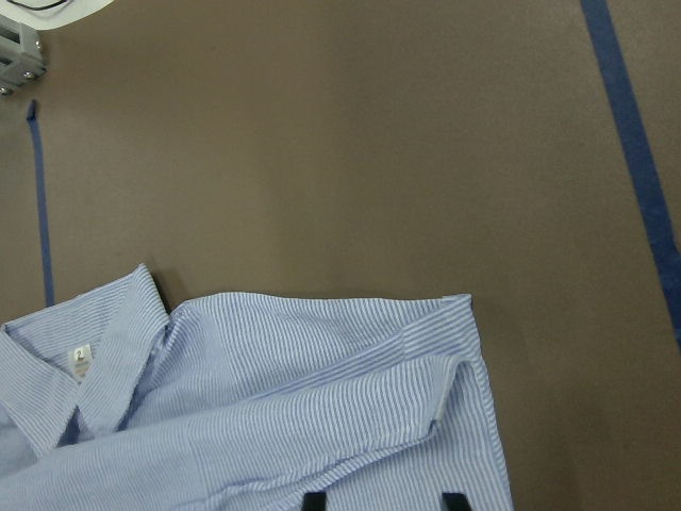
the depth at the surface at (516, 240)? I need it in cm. 23 cm
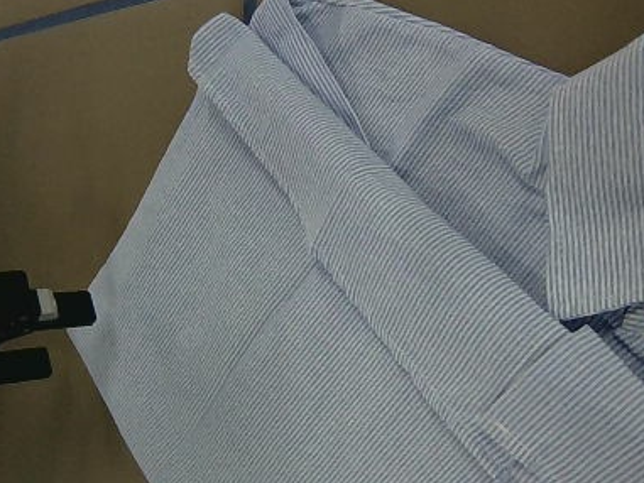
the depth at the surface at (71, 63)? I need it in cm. 57 cm
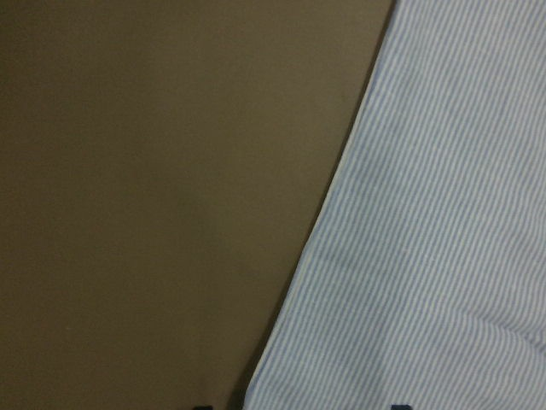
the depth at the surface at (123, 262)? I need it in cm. 15 cm
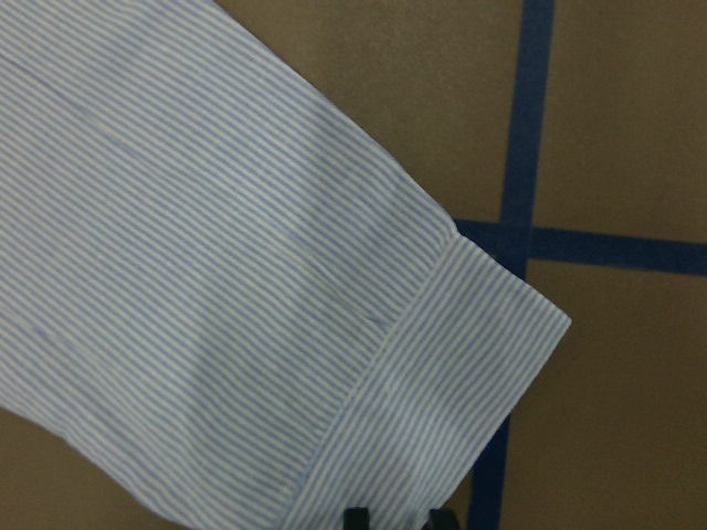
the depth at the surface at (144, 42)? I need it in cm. 16 cm
